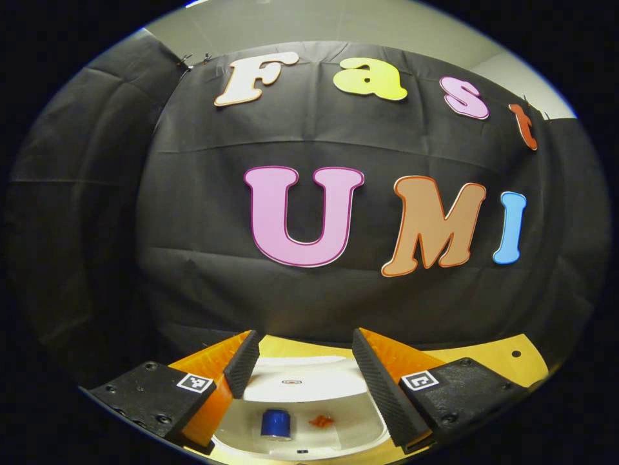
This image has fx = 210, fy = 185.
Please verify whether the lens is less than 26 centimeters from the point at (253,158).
no
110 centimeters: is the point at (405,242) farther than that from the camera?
no
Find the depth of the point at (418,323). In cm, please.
About 56 centimeters.
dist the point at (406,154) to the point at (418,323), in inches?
They're about 24 inches apart.
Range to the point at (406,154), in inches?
The depth is 18 inches.
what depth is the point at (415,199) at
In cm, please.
The depth is 45 centimeters.
